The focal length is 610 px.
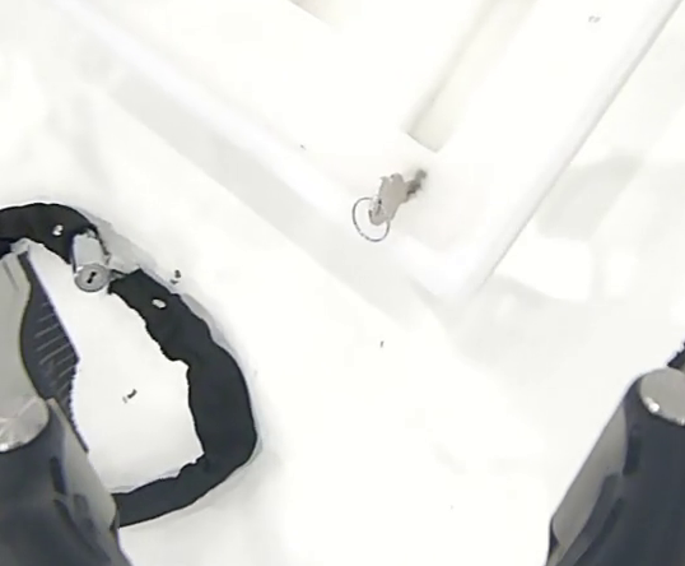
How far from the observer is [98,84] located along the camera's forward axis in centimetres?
38.6

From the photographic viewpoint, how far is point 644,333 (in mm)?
271

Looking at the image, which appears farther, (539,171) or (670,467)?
(539,171)

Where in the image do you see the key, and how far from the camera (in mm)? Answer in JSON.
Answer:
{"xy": [392, 199], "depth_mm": 272}

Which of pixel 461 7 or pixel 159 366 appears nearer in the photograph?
pixel 461 7

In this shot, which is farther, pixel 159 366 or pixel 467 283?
pixel 159 366

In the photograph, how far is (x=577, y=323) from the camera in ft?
0.93

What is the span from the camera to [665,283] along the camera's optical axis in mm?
266

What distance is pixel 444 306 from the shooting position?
308 mm

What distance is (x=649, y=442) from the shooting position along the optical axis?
0.08 m

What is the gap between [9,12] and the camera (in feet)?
1.36

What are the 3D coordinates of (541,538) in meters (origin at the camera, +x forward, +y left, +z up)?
(0.297, -0.095, -0.123)

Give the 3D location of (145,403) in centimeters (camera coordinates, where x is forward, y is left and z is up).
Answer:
(38.3, 12.1, -7.4)

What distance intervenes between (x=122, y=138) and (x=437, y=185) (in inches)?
8.56

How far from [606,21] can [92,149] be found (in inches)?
12.34

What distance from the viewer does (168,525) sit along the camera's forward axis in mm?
384

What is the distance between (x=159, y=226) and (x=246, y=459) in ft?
0.48

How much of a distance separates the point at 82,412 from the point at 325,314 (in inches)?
7.27

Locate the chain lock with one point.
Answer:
(180,363)
